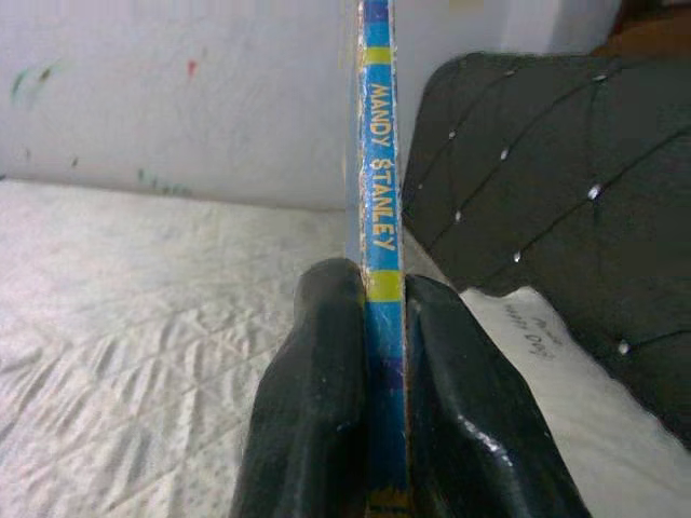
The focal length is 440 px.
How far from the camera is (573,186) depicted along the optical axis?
72.2 cm

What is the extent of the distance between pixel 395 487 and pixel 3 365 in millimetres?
753

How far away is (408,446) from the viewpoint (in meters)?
0.071

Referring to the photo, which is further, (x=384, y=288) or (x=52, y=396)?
(x=52, y=396)

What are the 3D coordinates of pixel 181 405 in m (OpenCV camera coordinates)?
(-0.234, 0.207, 0.606)

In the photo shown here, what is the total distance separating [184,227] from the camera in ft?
3.762

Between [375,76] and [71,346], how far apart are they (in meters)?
0.738

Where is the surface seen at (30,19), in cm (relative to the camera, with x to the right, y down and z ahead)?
(-82.8, -61.2, 113.9)

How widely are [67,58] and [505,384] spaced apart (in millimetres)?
1478

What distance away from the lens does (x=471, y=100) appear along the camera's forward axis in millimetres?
1054

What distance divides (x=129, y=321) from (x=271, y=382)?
2.580 ft

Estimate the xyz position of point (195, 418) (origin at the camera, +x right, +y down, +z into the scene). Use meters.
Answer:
(-0.208, 0.218, 0.589)

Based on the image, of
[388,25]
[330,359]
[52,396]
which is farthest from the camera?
[52,396]

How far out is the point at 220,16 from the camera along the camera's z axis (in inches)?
47.32

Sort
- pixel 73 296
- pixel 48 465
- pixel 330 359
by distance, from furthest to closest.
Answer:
pixel 73 296, pixel 48 465, pixel 330 359

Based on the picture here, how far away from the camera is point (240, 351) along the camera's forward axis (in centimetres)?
73.1

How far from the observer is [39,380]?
60.3cm

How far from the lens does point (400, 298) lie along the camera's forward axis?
0.082 metres

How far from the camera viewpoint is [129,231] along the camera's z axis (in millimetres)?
1075

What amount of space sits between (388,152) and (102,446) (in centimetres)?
58.5

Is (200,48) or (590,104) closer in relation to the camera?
(590,104)

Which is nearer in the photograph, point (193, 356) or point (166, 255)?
point (193, 356)

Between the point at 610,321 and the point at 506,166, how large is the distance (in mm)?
388
